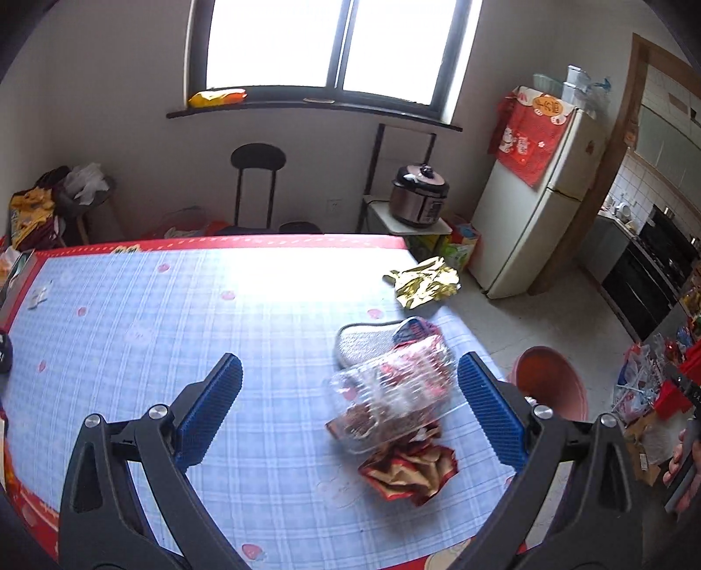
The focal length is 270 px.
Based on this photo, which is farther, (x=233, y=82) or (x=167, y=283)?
(x=233, y=82)

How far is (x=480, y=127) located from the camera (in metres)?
1.358

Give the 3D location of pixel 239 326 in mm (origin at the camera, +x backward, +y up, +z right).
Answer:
(-416, -74, -184)

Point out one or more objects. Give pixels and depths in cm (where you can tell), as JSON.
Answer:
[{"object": "round brown trash bin", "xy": [552, 381], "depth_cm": 51.7}, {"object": "pressure cooker", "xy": [419, 192], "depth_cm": 116.9}, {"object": "crumpled clear plastic wrapper", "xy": [390, 395]}, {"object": "window", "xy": [337, 44]}, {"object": "silver foil pouch", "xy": [366, 344], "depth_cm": 41.0}, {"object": "black stool", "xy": [259, 158], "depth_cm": 99.9}]

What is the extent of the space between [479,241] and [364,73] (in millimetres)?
1287

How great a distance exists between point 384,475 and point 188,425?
27.4 centimetres

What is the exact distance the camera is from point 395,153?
137.7 cm

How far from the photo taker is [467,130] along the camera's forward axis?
1.369 meters

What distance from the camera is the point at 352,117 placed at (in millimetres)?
1160

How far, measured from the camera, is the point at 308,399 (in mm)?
350

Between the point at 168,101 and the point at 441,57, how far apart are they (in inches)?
58.87

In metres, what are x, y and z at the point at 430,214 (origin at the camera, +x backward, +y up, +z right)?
(-1.241, 0.323, 0.384)

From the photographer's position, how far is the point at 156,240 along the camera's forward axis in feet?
1.723

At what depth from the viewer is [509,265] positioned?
1458 mm

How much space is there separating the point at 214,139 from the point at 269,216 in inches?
18.54

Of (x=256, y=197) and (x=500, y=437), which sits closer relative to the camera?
(x=500, y=437)

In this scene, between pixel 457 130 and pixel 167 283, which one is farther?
pixel 457 130

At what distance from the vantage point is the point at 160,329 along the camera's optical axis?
374mm
